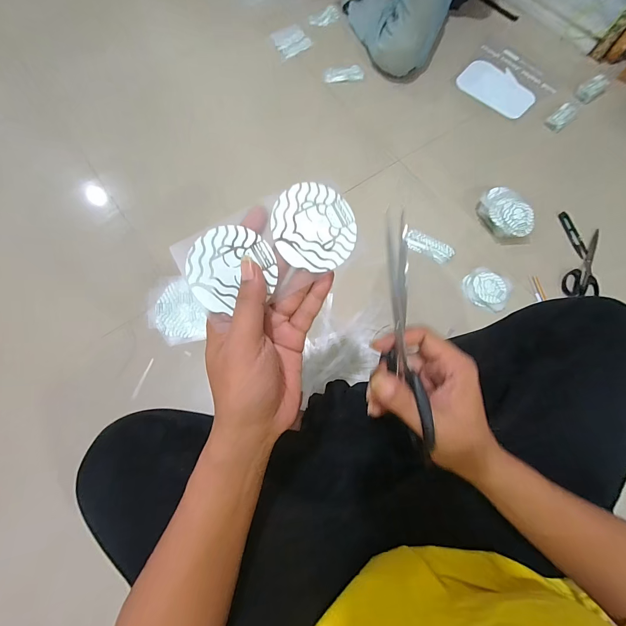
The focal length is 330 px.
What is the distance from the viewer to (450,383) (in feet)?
0.930

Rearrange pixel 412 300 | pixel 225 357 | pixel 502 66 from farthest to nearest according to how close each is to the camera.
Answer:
pixel 502 66 > pixel 412 300 > pixel 225 357

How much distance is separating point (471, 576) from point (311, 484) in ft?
0.697

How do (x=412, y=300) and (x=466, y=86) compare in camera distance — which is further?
(x=466, y=86)

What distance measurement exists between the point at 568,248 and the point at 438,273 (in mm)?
308

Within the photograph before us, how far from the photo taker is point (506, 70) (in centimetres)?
90.8

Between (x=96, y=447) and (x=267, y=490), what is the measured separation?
22.1 centimetres

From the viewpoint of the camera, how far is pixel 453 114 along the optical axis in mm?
857

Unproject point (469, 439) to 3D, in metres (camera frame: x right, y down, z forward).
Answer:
(0.129, 0.104, 0.269)

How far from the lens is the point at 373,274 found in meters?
0.676

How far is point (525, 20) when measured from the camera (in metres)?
0.971

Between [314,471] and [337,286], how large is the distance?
1.138 feet

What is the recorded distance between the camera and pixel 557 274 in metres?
0.704

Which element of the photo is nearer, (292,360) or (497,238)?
(292,360)

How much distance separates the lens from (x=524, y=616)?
262mm

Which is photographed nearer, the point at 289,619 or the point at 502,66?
the point at 289,619

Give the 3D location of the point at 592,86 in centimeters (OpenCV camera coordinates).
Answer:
(74.8, -60.6, 87.3)

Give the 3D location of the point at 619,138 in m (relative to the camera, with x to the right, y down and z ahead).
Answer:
(0.823, -0.469, 0.877)

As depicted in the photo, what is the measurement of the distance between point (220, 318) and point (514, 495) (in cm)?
29.5

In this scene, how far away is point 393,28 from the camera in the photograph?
77.5cm

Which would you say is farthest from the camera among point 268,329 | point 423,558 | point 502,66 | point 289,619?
point 502,66

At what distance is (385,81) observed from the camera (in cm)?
86.8

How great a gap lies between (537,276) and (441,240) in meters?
0.219
